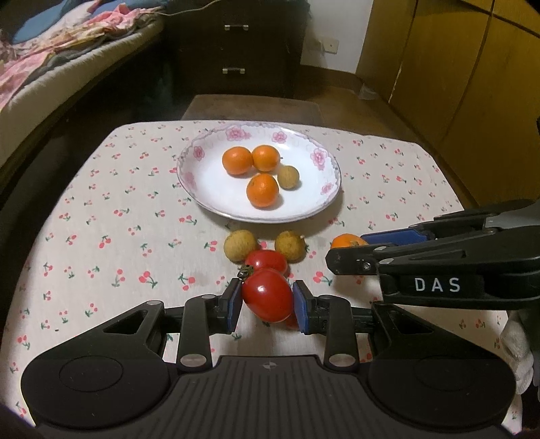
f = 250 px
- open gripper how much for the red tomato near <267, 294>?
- ~2.7 cm
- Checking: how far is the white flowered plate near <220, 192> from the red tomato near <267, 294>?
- ~16.2 cm
